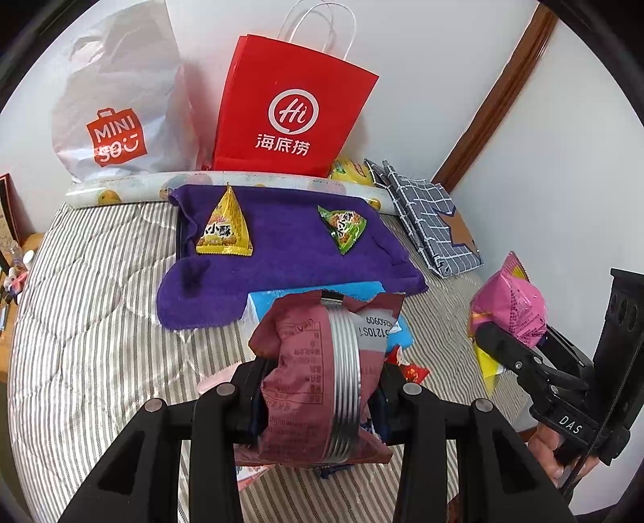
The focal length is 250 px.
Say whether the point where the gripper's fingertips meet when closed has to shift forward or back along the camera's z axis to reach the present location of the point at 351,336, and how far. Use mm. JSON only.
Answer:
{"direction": "back", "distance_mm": 52}

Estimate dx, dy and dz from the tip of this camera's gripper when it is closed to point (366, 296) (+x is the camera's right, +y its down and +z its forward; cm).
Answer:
(5.0, -1.7, 12.1)

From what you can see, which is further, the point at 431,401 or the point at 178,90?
the point at 178,90

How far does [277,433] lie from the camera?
2.56 inches

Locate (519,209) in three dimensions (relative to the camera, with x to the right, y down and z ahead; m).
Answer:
(0.555, -0.193, 0.496)

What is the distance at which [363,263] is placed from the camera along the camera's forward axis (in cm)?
37.5

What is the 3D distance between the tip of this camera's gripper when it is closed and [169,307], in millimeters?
153

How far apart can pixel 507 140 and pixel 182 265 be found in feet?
2.737

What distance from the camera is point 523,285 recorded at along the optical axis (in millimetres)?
124

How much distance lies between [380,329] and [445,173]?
78.8 cm

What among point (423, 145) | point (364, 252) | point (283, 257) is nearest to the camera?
point (283, 257)

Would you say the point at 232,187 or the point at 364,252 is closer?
the point at 232,187

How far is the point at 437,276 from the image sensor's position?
1.478 ft

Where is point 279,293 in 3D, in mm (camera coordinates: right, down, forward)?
(-34, 12, 217)

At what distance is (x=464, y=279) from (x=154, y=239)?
0.593 meters

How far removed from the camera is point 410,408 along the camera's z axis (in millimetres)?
68

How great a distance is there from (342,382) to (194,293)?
0.646 ft

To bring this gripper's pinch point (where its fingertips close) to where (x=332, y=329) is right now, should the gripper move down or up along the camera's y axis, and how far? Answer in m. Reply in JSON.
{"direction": "up", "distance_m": 0.019}

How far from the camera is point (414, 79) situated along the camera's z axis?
1.323ft

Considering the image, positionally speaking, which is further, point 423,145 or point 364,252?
point 423,145

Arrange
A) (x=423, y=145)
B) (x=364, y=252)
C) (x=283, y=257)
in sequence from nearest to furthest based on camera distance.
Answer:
1. (x=283, y=257)
2. (x=364, y=252)
3. (x=423, y=145)

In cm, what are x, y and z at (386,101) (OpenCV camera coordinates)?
(15.9, -41.4, 45.1)

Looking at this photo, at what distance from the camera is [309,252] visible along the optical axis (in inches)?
13.80

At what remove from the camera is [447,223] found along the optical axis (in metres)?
0.570

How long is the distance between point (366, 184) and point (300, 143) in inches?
7.92

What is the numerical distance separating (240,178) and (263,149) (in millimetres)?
78

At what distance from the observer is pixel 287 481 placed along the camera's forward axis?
6.27 inches
